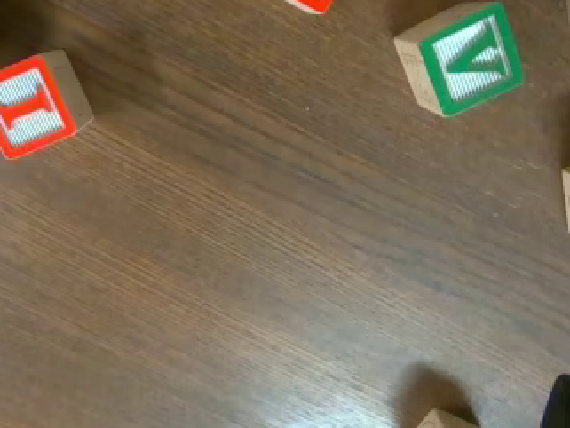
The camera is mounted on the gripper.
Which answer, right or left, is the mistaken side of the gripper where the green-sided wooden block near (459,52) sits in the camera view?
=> Left
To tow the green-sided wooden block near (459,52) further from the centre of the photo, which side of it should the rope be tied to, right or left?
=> Right
